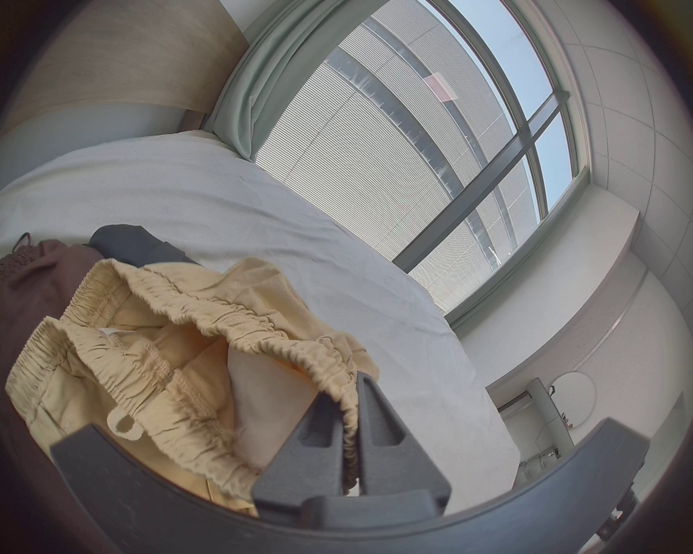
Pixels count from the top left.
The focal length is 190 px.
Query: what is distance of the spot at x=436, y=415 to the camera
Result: 38 cm
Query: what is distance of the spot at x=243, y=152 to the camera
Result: 71 cm
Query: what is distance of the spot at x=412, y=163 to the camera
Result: 106 cm
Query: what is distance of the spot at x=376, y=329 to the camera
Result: 49 cm
